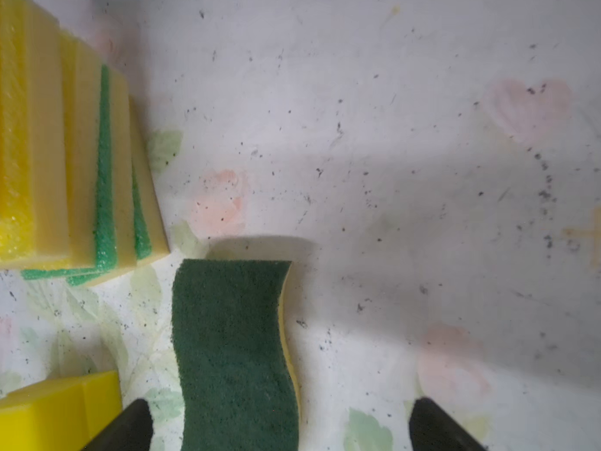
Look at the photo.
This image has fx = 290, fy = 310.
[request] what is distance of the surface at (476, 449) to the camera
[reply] 7 cm
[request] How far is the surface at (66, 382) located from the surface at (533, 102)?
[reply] 32 cm
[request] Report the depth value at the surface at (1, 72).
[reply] 12 cm
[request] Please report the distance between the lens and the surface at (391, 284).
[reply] 16 cm
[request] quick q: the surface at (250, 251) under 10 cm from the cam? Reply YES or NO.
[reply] NO
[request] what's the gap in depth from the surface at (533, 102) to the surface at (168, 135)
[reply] 4 cm
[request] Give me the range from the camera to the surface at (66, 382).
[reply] 18 cm
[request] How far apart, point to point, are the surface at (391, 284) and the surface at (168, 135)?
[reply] 17 cm
